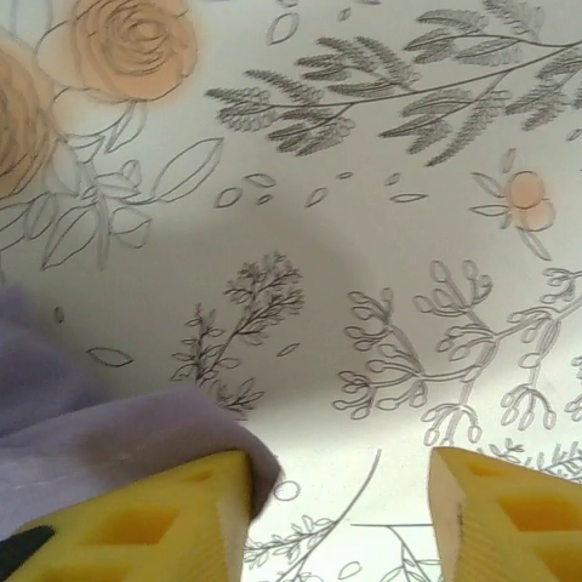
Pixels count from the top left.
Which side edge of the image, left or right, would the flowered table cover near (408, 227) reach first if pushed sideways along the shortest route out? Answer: Right
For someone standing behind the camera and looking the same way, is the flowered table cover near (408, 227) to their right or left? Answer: Right
